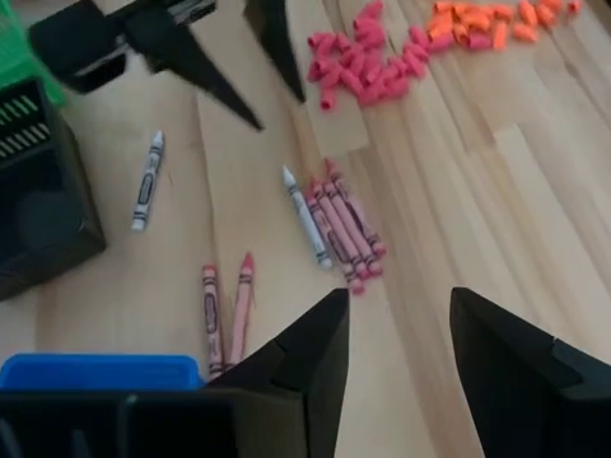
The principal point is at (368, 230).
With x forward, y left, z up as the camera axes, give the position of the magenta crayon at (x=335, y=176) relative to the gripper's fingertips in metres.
(0.216, 0.033, 0.063)

